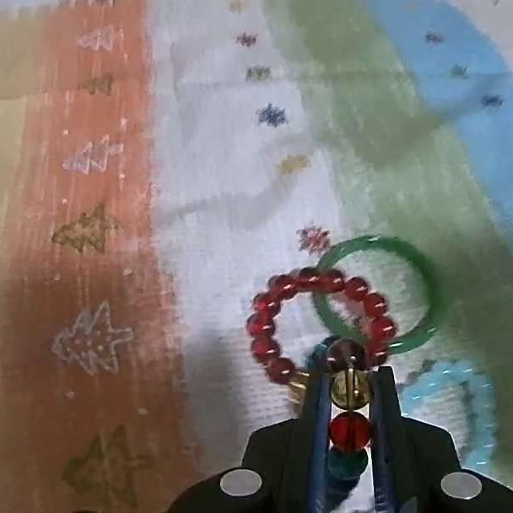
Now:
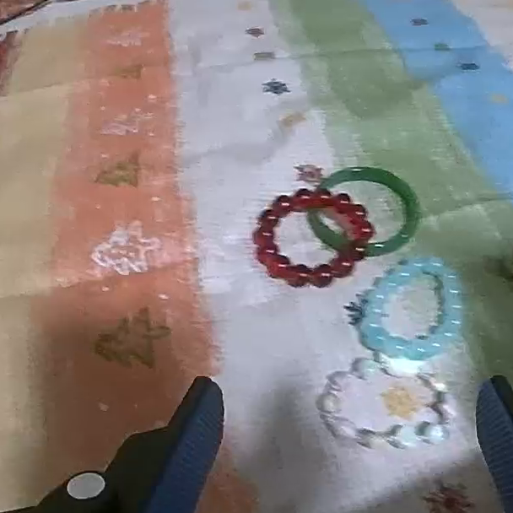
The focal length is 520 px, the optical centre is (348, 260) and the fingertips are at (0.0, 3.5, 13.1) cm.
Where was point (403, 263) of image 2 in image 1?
[427, 367]
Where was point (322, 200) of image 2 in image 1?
[332, 282]
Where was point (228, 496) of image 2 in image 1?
out of view
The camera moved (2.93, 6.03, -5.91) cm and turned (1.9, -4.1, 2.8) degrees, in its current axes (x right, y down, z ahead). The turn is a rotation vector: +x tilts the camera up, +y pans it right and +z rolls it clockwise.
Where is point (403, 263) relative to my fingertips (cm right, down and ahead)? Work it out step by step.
Match in image 1: (427, 367)
Lens distortion: small
Corrected for the turn = (427, 367) rotated by (-1.9, 4.1, -2.8) degrees = (472, 382)
Parallax in y = 382 - 263 = 119 px
Pixels from centre = 382 - 260 = 122 px
Depth = (focal length · move down - pixels from centre · move ahead) / parallax = (520 · 6.03 - 122 · (-5.91)) / 119 = (3135.6 - (-721.02)) / 119 = 3856.62 / 119 = 32.4 cm
Right of the camera = (x - centre x) · depth / focal length = (403 - 348) · 32.4 / 520 = 3.4 cm
Down from the camera = (y - centre y) · depth / focal length = (263 - 260) · 32.4 / 520 = 0.2 cm
Offset = (right, down, depth) - fingertips = (3.4, 0.2, 32.4) - (0.0, 3.5, 13.1) = (3.4, -3.3, 19.3) cm
Between the fingers? no
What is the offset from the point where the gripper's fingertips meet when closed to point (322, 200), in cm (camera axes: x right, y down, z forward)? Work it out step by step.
Match in image 1: (332, 282)
Lens distortion: small
Corrected for the turn = (332, 282) rotated by (-1.9, 4.1, -2.8) degrees = (371, 299)
Parallax in y = 299 - 200 = 99 px
Pixels from centre = 299 - 260 = 39 px
Depth = (focal length · move down - pixels from centre · move ahead) / parallax = (520 · 6.03 - 39 · (-5.91)) / 99 = (3135.6 - (-230.49)) / 99 = 3366.09 / 99 = 34.0 cm
Right of the camera = (x - centre x) · depth / focal length = (322 - 348) · 34.0 / 520 = -1.7 cm
Down from the camera = (y - centre y) · depth / focal length = (200 - 260) · 34.0 / 520 = -3.9 cm
Offset = (right, down, depth) - fingertips = (-1.7, -3.9, 34.0) - (0.0, 3.5, 13.1) = (-1.7, -7.4, 20.9) cm
Between the fingers? no
